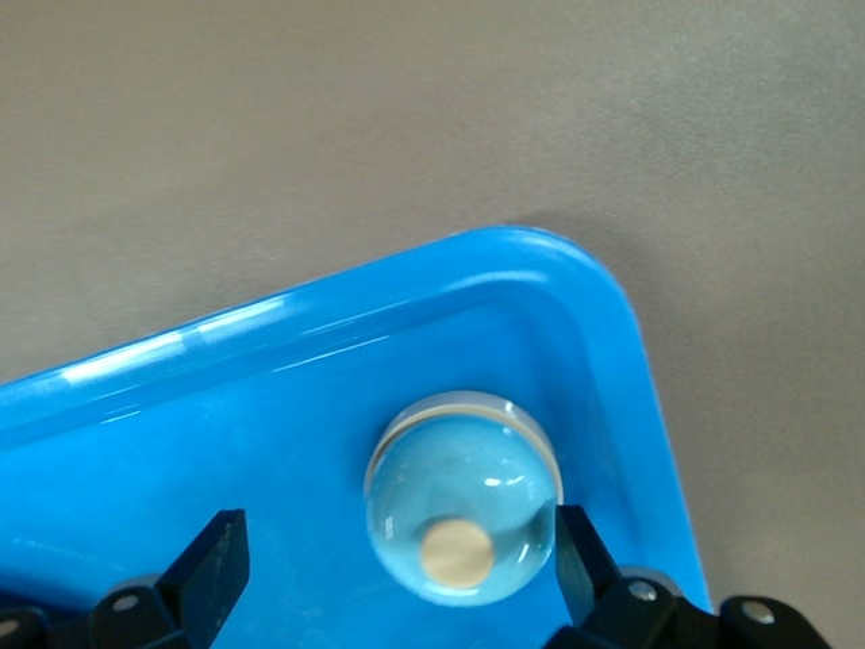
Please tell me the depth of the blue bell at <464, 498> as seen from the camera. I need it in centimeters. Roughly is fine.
14 centimeters
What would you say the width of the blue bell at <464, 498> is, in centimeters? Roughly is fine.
6 centimeters
